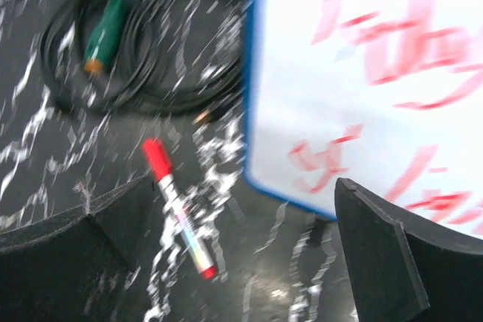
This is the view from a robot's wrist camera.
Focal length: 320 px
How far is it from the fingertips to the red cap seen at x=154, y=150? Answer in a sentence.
The gap from the gripper tips to the red cap seen at x=154, y=150 is around 7.7 in.
